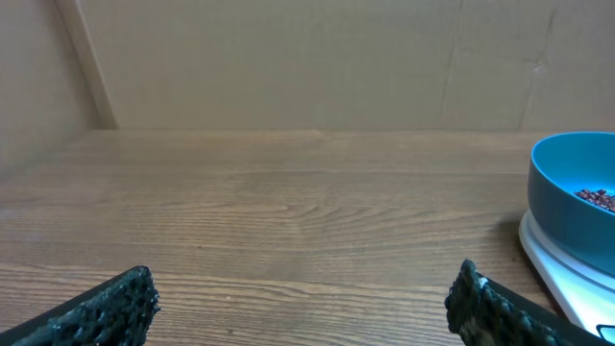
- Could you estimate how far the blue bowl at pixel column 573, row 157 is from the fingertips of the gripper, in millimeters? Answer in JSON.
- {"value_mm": 369}
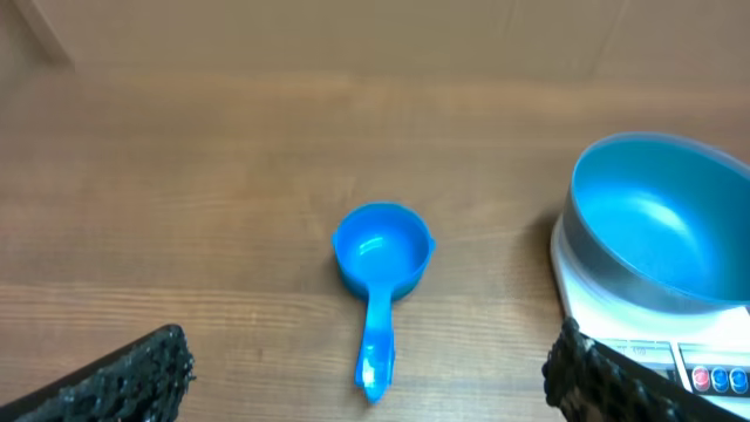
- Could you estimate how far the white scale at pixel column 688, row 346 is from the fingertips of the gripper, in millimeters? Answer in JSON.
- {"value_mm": 351}
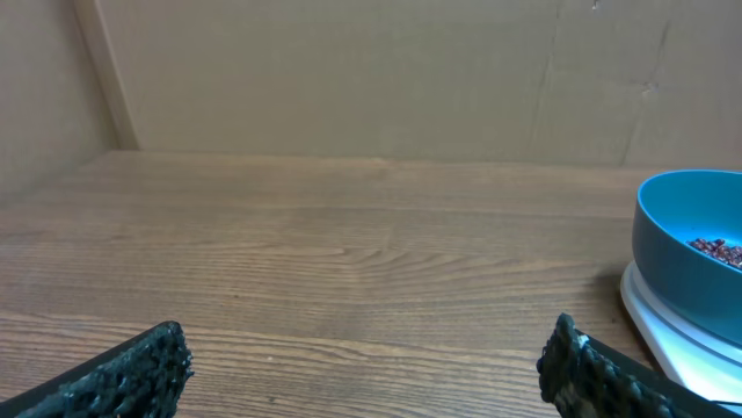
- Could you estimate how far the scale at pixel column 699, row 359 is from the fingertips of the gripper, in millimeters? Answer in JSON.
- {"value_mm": 287}
